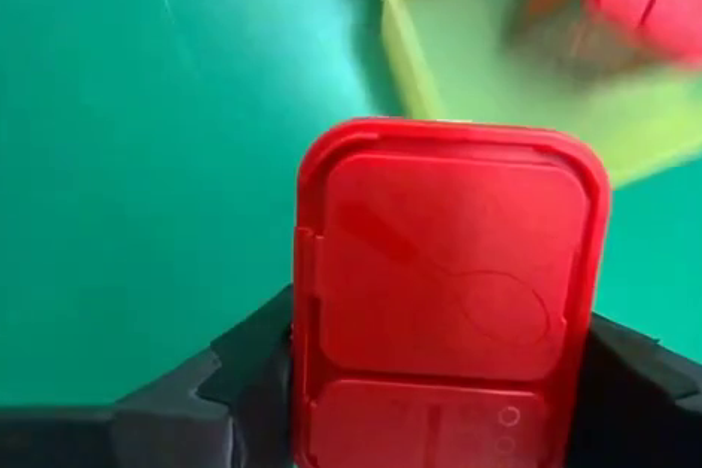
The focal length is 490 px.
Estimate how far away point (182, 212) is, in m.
0.252
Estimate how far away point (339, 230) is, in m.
0.073
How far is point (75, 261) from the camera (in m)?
0.248
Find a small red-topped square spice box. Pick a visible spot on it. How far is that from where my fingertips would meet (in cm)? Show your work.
Where the fingertips would meet: pixel (418, 307), depth ≈ 10.9 cm
Small red-topped square spice box: pixel (447, 303), depth ≈ 7.4 cm
Ahead = object depth - fingertip depth = 7.4 - 10.9 = -3.5 cm
Right of the fingertips ≈ 0.1 cm
Down from the fingertips ≈ -0.6 cm
Straight-line distance = √(ahead² + right² + down²) = √((-3.5)² + 0.1² + (-0.6)²) = 3.6 cm
